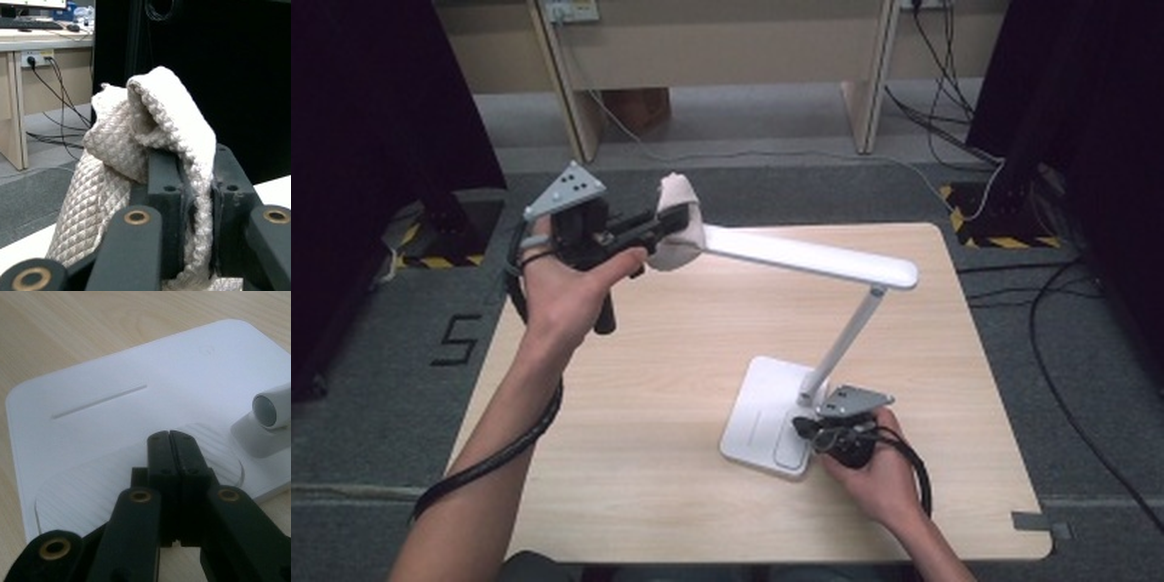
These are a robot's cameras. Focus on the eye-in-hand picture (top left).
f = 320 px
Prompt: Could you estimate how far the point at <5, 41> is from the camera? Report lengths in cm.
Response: around 145 centimetres

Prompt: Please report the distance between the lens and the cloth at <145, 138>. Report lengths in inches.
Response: around 4 inches

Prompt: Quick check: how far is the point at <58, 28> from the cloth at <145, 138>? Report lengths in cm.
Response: around 180 centimetres

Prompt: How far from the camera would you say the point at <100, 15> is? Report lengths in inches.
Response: around 55 inches

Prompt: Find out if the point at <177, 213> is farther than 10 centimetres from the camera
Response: nope

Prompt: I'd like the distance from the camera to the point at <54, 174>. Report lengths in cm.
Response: around 182 centimetres

